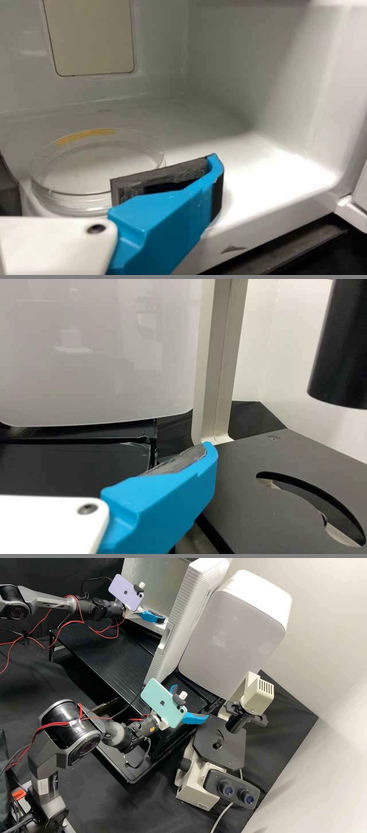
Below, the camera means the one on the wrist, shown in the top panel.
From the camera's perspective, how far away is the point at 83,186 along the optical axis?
18.9 cm

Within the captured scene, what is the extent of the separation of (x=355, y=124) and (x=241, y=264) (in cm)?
12.5

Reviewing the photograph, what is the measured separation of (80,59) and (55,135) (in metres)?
0.115

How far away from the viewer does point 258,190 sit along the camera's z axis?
0.617 ft

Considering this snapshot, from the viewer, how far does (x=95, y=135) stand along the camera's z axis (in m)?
0.235

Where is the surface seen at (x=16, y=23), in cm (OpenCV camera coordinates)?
(-18.5, -12.5, 28.9)

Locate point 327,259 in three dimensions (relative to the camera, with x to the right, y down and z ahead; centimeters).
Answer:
(11.8, 10.0, 21.0)

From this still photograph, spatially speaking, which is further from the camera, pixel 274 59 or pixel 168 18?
pixel 168 18

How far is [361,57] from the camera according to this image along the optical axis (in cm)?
16.2

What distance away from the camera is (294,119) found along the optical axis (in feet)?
0.718

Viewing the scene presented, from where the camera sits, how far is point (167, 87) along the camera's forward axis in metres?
0.386

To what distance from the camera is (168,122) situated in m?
0.292

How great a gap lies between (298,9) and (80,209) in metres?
0.210

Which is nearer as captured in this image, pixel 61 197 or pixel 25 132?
pixel 61 197

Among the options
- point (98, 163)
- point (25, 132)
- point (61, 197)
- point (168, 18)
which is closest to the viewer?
point (61, 197)

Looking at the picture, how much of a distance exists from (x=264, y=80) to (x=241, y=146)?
66 mm

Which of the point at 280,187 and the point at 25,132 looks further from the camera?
the point at 25,132

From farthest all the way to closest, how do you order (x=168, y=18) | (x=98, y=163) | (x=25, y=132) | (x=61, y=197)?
(x=168, y=18)
(x=25, y=132)
(x=98, y=163)
(x=61, y=197)

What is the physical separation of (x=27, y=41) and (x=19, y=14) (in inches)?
1.14

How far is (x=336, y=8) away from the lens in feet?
0.553

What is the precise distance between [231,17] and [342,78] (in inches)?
5.38

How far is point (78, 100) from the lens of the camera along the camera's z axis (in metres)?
0.348

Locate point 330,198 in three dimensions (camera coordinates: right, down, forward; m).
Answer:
(0.116, 0.049, 0.202)
